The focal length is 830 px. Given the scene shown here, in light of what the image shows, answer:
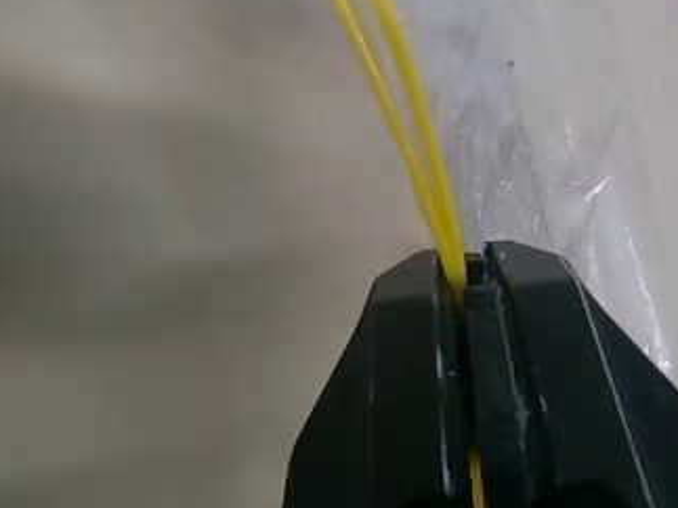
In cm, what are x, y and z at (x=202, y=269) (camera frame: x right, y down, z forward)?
(-2.2, 0.2, 13.5)

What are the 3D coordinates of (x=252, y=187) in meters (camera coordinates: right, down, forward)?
(-0.015, -0.012, 0.147)

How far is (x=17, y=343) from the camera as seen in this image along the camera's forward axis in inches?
4.38

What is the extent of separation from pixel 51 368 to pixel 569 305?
0.07 metres

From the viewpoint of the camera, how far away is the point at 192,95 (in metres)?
0.14

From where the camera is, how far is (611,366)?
69 millimetres

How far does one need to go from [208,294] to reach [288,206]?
2.6 centimetres

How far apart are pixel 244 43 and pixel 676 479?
11.6cm

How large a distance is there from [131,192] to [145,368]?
27 mm

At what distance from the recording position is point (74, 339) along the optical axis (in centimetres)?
11.7

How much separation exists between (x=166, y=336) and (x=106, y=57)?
0.149ft

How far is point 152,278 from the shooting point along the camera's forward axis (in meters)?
0.13

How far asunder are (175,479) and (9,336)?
1.25 inches

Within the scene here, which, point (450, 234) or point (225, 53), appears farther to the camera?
point (225, 53)

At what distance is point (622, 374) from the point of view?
0.224 feet

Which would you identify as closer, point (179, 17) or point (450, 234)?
point (450, 234)

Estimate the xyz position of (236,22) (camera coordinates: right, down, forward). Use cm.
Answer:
(-1.9, -4.4, 15.3)

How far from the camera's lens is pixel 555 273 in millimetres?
80

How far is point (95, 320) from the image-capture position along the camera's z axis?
12.0 cm

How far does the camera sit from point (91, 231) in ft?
0.40
